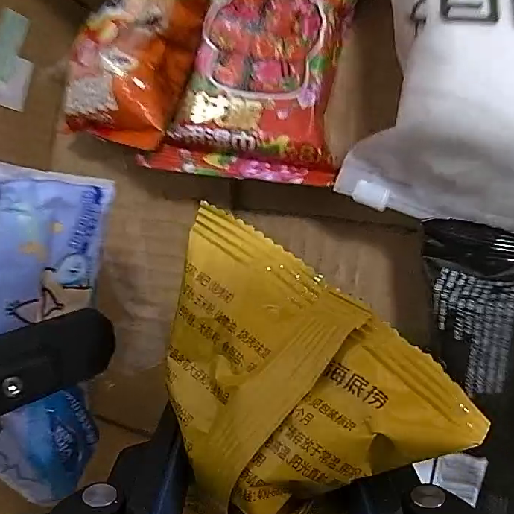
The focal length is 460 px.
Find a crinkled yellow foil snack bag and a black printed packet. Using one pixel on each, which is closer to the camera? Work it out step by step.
Crinkled yellow foil snack bag: pixel (303, 389), depth: about 8.5 cm
Black printed packet: pixel (512, 351), depth: about 12.3 cm
Depths: 8.5 < 12.3
Closer: crinkled yellow foil snack bag
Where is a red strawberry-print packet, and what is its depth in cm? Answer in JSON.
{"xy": [266, 76], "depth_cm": 15.8}
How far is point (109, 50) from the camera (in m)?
0.16
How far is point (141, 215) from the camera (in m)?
0.21
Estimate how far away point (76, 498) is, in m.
0.07
